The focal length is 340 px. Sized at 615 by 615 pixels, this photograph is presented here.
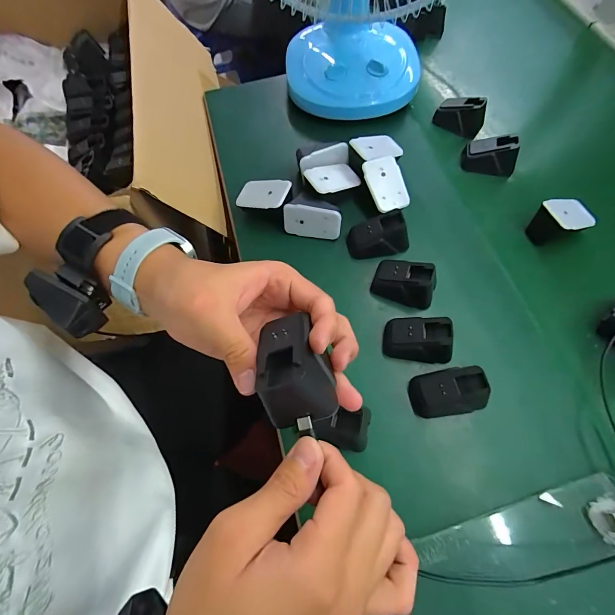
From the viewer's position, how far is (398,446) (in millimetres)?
337

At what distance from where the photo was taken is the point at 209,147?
1.668ft

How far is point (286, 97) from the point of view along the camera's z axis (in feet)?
1.743

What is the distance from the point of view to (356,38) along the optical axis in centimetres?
51.5

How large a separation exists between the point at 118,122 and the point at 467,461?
663 millimetres

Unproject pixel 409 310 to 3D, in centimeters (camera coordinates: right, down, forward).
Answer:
(11.6, 0.3, 39.0)

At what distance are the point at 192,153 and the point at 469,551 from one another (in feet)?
1.827

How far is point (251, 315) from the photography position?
25.3 centimetres

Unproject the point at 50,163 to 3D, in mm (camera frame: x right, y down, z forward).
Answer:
(-220, -123, 292)

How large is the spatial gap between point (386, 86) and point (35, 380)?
1.745ft

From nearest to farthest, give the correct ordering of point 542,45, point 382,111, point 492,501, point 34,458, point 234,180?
point 34,458 → point 492,501 → point 382,111 → point 234,180 → point 542,45

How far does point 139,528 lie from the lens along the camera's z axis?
31.2cm

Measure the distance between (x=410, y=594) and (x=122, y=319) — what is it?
1.393 ft

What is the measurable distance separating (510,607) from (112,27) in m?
0.960

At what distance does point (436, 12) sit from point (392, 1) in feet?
0.854

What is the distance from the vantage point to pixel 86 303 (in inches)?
10.25

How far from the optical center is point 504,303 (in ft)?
1.304

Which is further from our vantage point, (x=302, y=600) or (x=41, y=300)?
(x=41, y=300)

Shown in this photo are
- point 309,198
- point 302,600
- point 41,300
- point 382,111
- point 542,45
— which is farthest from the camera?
point 542,45

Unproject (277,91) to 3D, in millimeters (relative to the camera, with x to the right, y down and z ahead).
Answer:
(-48, -346, 548)

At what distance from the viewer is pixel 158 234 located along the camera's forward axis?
10.75 inches

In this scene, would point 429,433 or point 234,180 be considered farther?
point 234,180

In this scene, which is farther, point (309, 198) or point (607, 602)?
point (309, 198)
